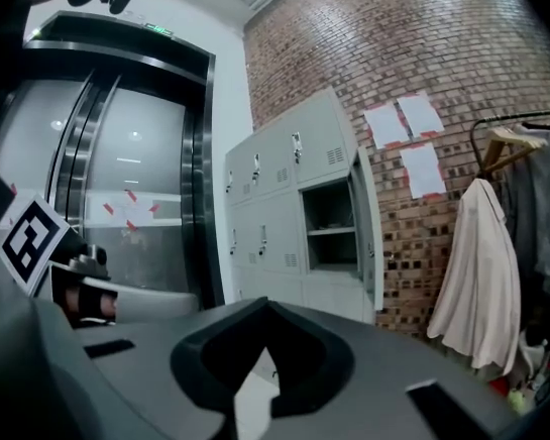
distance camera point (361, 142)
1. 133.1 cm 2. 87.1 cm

2.

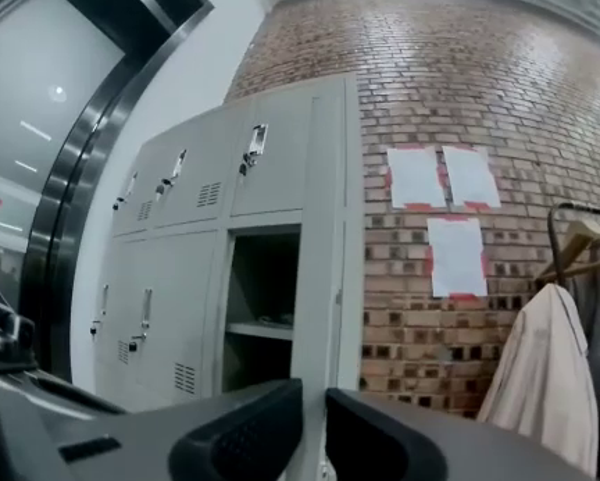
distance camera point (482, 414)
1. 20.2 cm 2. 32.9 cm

2.

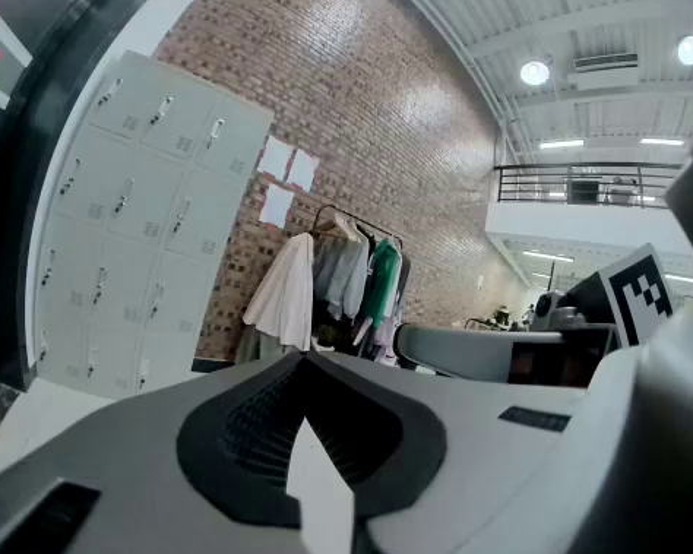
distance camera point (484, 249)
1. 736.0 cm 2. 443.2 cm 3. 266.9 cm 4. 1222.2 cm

2.

